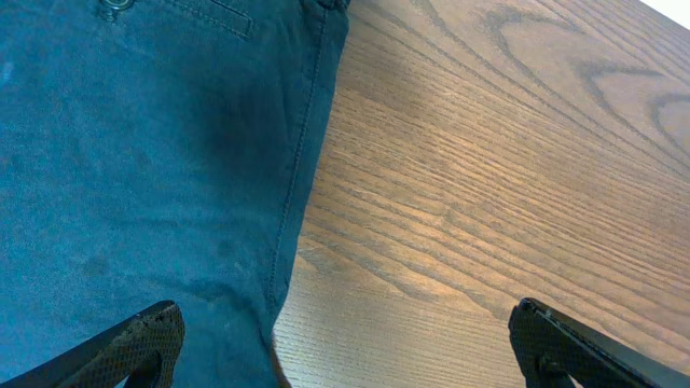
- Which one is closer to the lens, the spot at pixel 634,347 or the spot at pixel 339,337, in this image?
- That would be the spot at pixel 339,337.
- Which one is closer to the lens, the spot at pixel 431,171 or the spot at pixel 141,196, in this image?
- That would be the spot at pixel 141,196.
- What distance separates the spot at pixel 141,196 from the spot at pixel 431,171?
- Roughly 20.9 cm in a straight line.
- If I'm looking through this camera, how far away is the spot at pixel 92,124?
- 17.5 cm from the camera.
